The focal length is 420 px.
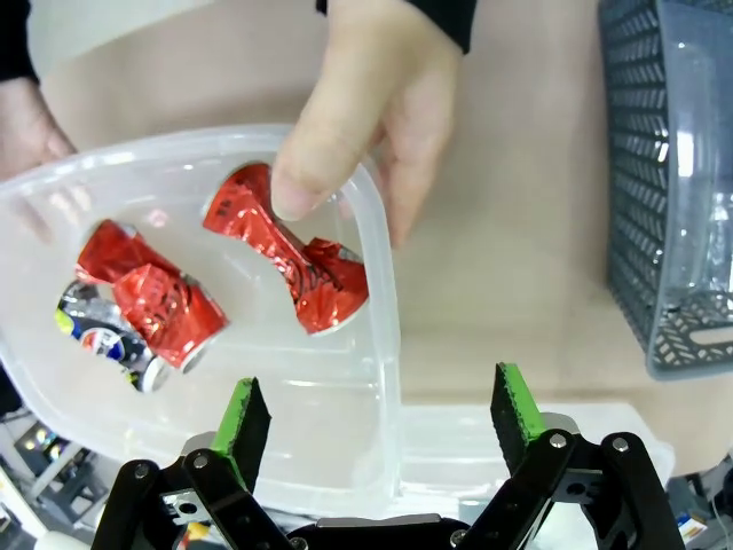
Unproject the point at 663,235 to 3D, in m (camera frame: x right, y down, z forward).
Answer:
(0.189, -0.030, 0.222)

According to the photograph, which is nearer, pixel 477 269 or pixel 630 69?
pixel 630 69

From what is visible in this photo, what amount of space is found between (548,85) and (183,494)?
35.9 cm

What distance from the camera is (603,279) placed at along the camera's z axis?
0.35 m

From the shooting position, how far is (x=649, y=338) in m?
0.24

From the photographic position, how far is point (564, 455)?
0.285 feet

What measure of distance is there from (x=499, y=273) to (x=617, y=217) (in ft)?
0.39

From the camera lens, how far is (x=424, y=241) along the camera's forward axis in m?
0.37

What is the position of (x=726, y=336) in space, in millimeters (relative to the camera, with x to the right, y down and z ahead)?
(325, 49, 279)

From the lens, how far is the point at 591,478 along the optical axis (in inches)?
3.34

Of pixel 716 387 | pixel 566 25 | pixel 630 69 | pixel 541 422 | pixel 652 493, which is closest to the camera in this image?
pixel 652 493

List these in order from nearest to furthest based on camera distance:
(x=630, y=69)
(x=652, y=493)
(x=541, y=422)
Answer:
(x=652, y=493) → (x=541, y=422) → (x=630, y=69)

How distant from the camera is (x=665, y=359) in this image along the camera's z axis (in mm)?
252

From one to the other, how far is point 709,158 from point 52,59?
0.72 m

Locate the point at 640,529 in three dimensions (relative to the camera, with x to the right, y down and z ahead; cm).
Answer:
(5.4, 5.0, 6.1)

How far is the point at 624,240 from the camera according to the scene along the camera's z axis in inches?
11.63

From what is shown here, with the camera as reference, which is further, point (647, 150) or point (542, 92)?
point (542, 92)

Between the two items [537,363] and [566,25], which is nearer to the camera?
[566,25]

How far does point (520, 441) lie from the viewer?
0.10 m

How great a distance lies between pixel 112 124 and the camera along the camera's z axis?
0.37m

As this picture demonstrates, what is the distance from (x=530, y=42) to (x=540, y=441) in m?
0.32

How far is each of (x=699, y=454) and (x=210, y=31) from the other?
78.2cm

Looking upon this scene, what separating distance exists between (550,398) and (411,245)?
22.6 cm
